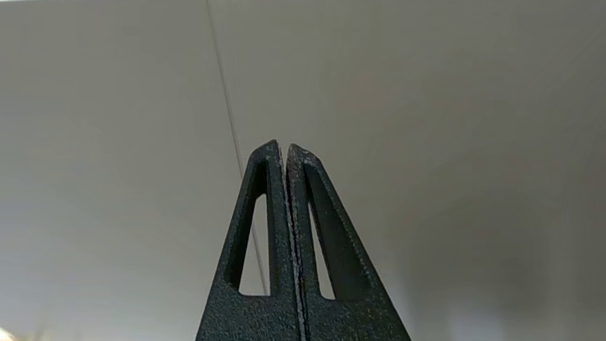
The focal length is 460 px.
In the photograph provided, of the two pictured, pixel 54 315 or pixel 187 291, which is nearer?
pixel 187 291

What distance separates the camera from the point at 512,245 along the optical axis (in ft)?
1.562

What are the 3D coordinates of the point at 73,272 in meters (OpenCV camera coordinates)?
(-0.302, 0.134, 0.569)

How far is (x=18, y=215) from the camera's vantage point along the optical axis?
0.460 m

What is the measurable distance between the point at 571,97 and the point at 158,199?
1.114ft

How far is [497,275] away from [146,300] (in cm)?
45.3

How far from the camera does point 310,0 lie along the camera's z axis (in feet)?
0.875

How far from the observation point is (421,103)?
327 millimetres

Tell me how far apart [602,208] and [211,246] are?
0.366m

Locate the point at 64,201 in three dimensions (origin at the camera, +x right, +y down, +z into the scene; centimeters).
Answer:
(-24.0, 3.1, 43.5)

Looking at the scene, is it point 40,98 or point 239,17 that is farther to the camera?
point 40,98

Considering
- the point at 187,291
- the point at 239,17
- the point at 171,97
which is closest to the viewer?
the point at 239,17

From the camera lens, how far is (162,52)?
293 millimetres

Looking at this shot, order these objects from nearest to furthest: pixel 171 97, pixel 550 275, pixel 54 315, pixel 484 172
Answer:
1. pixel 171 97
2. pixel 484 172
3. pixel 550 275
4. pixel 54 315

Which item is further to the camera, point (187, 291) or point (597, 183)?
point (187, 291)

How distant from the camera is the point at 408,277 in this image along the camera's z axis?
537 mm

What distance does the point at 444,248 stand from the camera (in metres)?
0.485

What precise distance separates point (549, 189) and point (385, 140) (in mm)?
151

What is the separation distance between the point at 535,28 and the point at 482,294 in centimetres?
37.4

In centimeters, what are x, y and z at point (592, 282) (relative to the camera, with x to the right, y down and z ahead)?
(31.0, 12.2, 53.3)

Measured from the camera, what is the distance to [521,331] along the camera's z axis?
25.86 inches

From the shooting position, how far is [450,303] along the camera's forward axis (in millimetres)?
590

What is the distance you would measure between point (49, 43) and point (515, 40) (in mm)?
293
